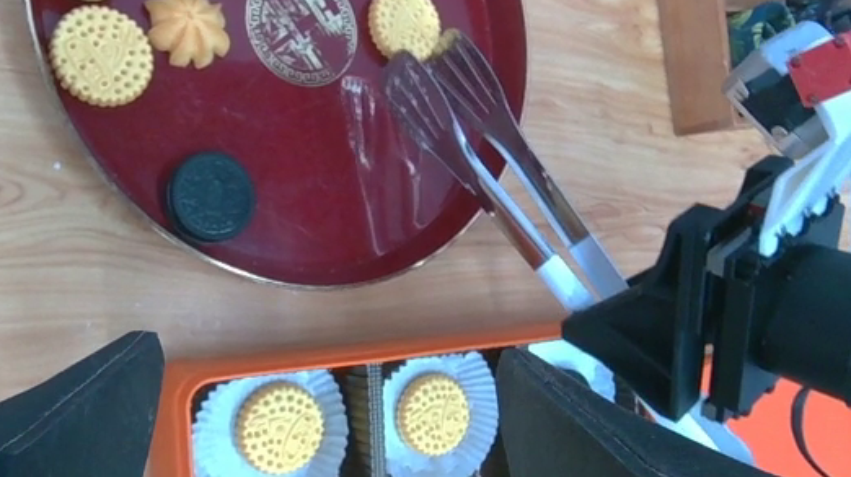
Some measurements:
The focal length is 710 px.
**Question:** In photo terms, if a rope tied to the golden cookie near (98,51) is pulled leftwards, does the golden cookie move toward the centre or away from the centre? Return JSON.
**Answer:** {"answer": "away from the centre"}

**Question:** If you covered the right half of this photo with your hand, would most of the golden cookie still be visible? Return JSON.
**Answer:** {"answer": "yes"}

